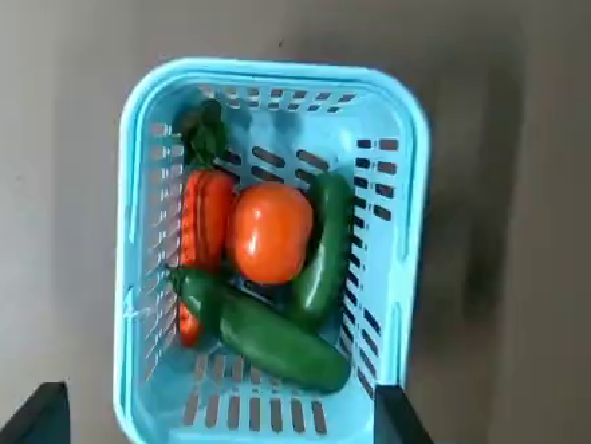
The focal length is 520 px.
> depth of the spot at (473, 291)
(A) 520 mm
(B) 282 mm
A
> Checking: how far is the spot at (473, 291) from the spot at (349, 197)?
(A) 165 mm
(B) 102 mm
A
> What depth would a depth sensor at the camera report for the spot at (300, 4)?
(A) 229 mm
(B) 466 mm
B
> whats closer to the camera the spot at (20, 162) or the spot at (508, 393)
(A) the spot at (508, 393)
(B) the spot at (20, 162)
B
